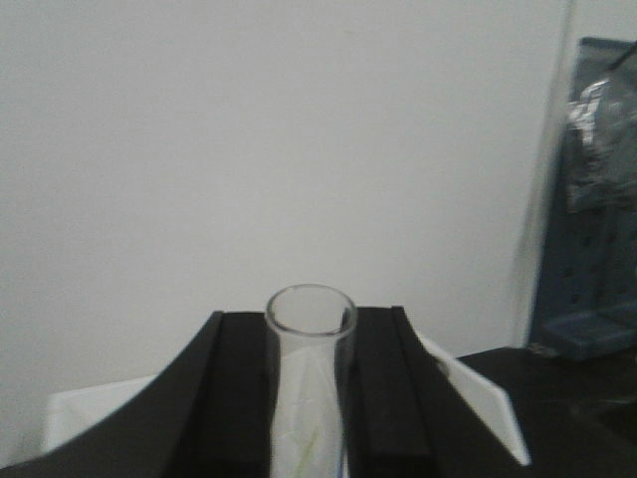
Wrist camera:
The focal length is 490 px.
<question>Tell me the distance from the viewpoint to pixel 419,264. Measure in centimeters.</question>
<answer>83.5 centimeters</answer>
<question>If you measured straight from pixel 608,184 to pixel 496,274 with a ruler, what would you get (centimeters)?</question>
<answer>24.3 centimeters</answer>
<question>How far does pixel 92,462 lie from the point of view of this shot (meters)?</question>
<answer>0.063 meters</answer>
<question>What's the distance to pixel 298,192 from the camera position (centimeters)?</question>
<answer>69.5 centimeters</answer>
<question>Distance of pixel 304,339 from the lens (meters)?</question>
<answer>0.100 meters</answer>
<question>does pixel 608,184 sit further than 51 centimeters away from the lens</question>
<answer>yes</answer>
